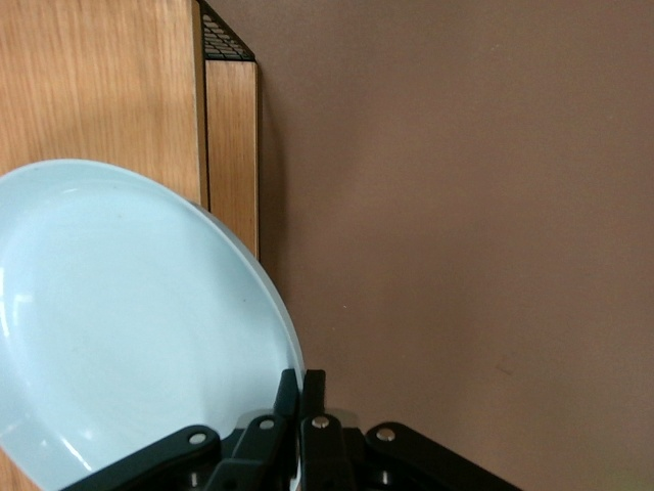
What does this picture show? A black gripper is at the edge of a pale, shiny plate, with a wooden piece of furniture or box behind it and a plain brown surface to the right.
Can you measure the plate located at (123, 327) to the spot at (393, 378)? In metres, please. roughly 0.288 metres
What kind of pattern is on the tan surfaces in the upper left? Wood grain
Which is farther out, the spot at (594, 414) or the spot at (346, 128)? the spot at (594, 414)
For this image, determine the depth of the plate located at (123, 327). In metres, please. roughly 0.183 metres
